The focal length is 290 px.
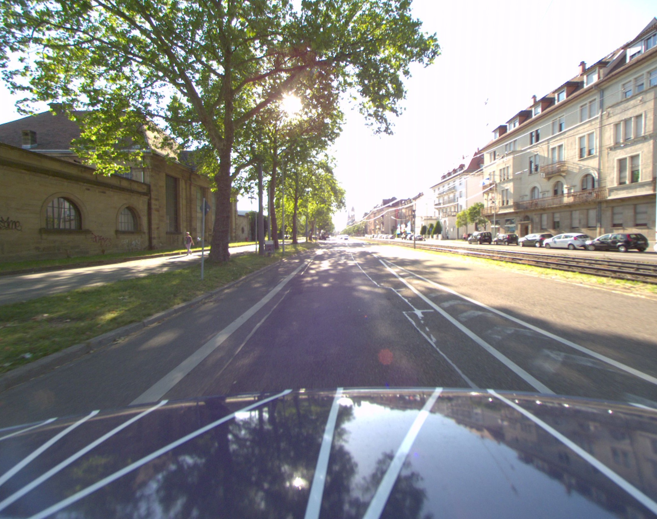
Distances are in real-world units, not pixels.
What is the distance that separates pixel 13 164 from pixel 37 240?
3.63m

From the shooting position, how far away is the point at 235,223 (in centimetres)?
4468

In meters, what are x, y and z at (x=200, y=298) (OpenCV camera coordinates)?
(-3.72, 1.10, 8.82)

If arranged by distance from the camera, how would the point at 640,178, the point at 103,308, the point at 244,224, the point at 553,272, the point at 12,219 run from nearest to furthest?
the point at 103,308, the point at 553,272, the point at 12,219, the point at 640,178, the point at 244,224

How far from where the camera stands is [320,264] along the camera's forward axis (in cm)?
1778

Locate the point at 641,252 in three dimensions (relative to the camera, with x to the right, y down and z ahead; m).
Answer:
(22.32, -0.48, 19.86)

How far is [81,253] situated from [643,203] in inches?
1625

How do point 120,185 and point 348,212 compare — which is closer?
point 120,185

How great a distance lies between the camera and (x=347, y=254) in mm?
23172

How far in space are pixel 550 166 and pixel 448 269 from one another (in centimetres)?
3124

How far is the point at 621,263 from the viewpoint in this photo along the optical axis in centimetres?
1301

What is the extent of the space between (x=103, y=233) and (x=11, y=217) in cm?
541

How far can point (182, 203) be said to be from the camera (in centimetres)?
2910

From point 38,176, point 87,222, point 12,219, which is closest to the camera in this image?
point 12,219

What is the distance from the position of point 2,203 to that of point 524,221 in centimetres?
4718

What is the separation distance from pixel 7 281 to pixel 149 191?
1543 centimetres

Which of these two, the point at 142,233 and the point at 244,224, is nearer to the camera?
the point at 142,233

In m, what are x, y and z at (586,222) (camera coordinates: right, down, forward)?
(26.38, -3.85, 28.56)

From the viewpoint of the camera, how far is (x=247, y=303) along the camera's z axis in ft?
27.8

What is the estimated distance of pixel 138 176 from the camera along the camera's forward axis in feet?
78.0

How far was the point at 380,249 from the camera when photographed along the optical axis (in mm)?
28651

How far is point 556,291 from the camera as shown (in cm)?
745

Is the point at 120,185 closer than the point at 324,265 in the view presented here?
No
